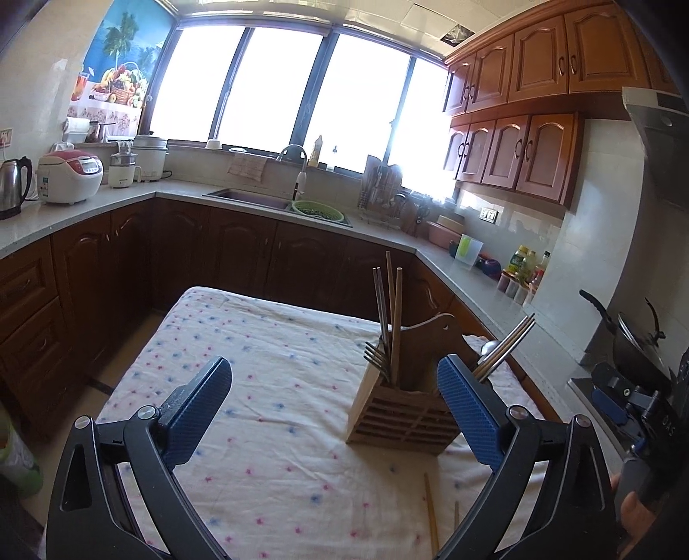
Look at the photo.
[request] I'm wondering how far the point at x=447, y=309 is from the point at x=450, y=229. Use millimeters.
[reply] 873
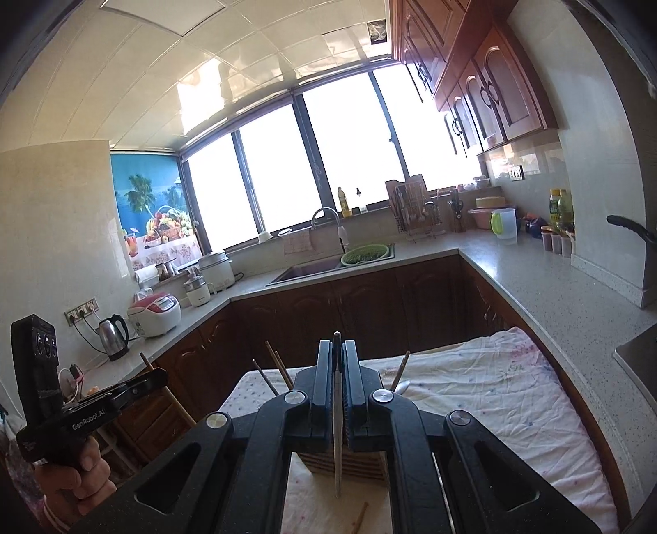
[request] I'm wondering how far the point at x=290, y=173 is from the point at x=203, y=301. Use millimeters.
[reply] 1266
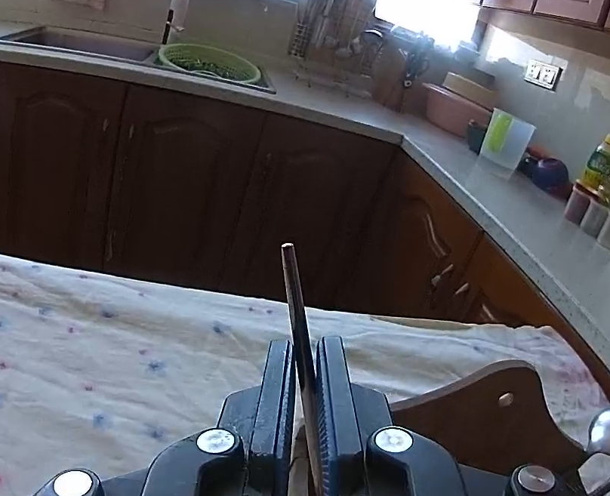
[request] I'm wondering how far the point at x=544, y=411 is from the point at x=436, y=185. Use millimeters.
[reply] 900
